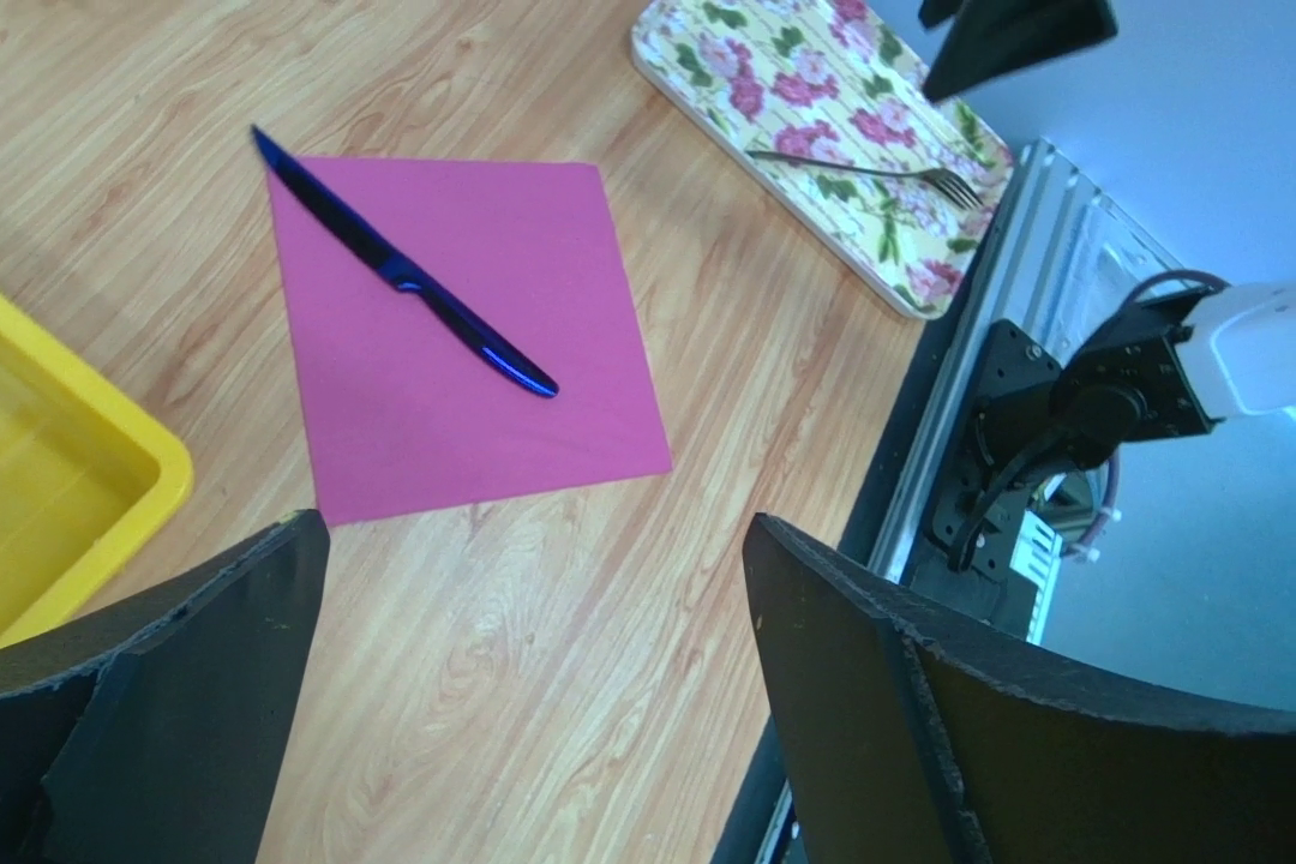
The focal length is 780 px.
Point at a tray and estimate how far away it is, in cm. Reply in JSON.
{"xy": [792, 73], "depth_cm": 57.5}
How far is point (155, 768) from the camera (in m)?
0.085
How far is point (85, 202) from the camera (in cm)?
37.5
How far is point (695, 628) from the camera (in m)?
0.436
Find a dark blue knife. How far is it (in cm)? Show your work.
Position in the image: (328, 208)
Edges: (261, 152), (546, 396)
Apparent span = √((546 − 261)² + (396 − 152)²) = 375 px
True span ≈ 20.0 cm
Distance from the camera = focal length × true span ÷ apparent span = 780 × 20.0 ÷ 375 = 41.6 cm
